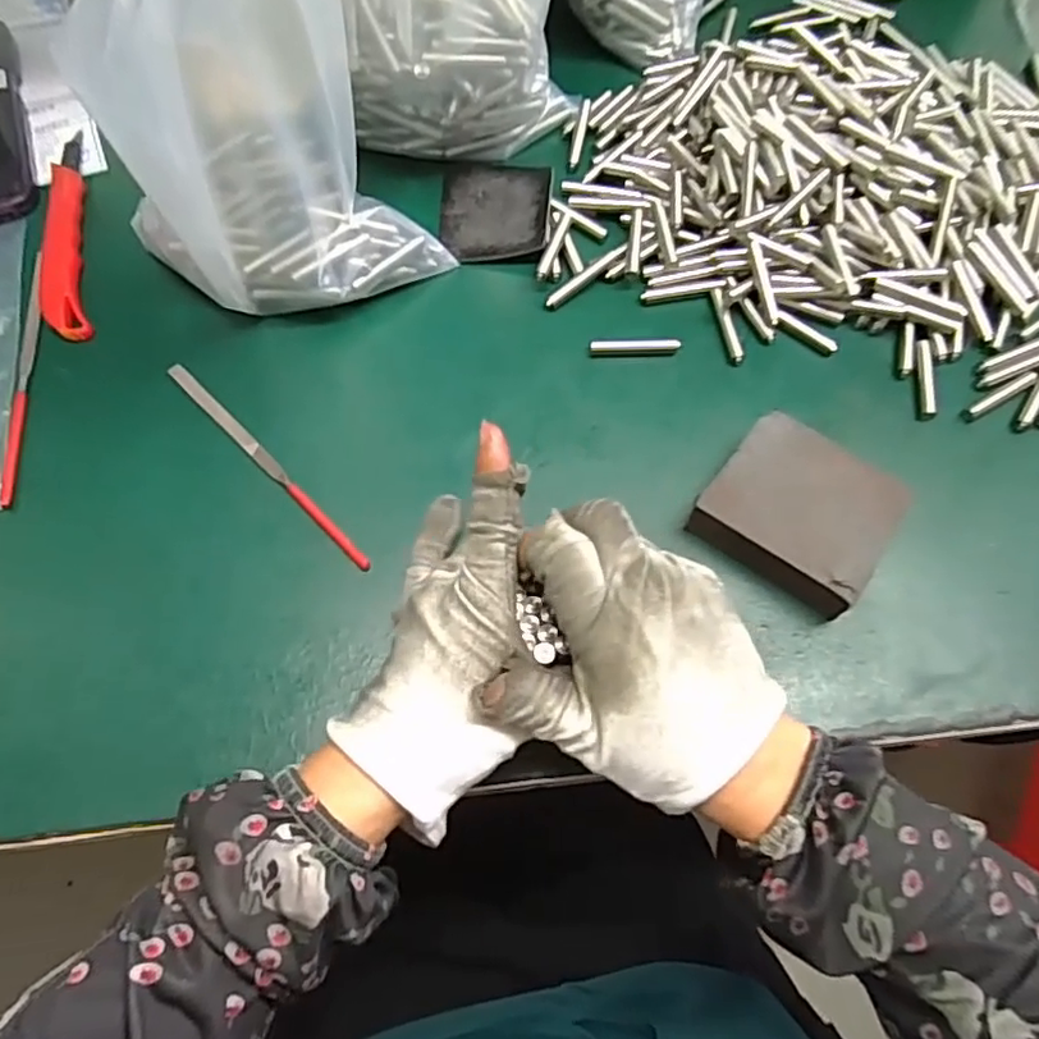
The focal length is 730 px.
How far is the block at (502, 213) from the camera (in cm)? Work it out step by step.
Endpoints: (440, 213), (548, 213)
Actual size ≈ 6.4 cm
Size in the image = 548 - 440 = 108 px
Distance from the camera = focal length × actual size / size in the image = 730 × 6.4 / 108 = 43.3 cm
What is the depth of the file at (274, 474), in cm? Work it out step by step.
Endpoints: (171, 366), (370, 568)
Actual size ≈ 14.1 cm
Size in the image = √((370 - 171)² + (568 - 366)²) = 284 px
Distance from the camera = focal length × actual size / size in the image = 730 × 14.1 / 284 = 36.2 cm
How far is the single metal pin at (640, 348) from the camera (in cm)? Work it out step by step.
Endpoints: (588, 348), (681, 347)
Actual size ≈ 5.0 cm
Size in the image = √((681 - 588)² + (348 - 347)²) = 93 px
Distance from the camera = focal length × actual size / size in the image = 730 × 5.0 / 93 = 39.2 cm
